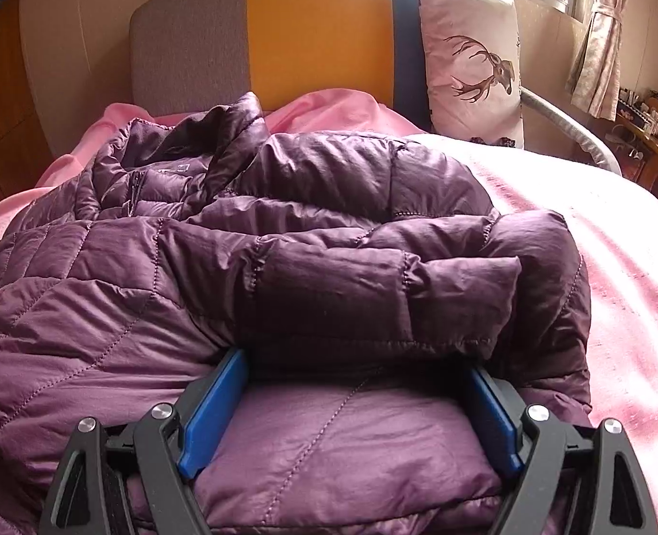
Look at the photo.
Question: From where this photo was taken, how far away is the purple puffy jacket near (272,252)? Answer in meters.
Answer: Close to 0.096 m.

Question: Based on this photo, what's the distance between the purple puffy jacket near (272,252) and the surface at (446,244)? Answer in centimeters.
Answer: I'd say 6.4 cm.

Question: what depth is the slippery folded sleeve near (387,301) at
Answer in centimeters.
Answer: About 8.5 cm.

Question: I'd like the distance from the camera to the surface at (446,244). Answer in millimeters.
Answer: The camera is 106 mm from the surface at (446,244).

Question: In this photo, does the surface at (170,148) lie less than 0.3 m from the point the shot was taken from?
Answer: Yes.

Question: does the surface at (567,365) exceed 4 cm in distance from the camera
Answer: Yes.

